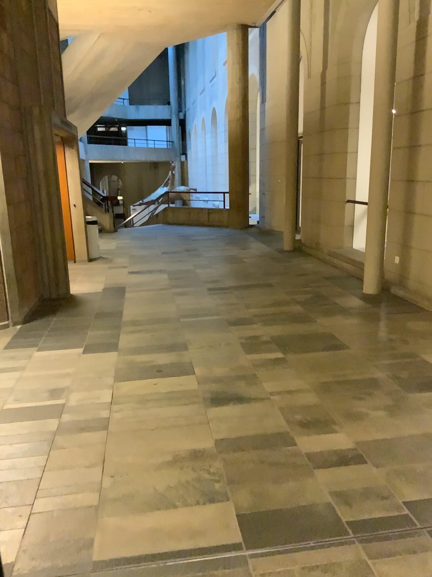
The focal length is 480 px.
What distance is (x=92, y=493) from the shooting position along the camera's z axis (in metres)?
2.26

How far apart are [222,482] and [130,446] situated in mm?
598

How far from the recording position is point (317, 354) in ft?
12.9

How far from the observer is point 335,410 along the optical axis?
118 inches

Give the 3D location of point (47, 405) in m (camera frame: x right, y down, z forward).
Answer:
(-1.10, 0.81, 3.13)

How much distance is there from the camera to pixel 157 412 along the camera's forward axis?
9.88 ft

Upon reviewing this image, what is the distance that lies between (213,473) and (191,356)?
1.59 m

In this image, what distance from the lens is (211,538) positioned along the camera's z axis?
197 centimetres

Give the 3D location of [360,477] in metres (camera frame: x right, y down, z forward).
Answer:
(0.71, 0.95, 2.33)

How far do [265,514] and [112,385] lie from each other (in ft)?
5.39

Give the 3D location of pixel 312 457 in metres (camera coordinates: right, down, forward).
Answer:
(0.51, 0.92, 2.51)

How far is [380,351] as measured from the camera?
12.9 ft

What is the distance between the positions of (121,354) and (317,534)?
2.41 m

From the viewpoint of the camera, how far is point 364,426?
280cm

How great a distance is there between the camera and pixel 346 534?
1.97m

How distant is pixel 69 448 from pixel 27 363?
4.69 ft

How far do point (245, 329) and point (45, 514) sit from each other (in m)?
2.72

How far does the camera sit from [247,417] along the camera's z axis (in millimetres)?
2938
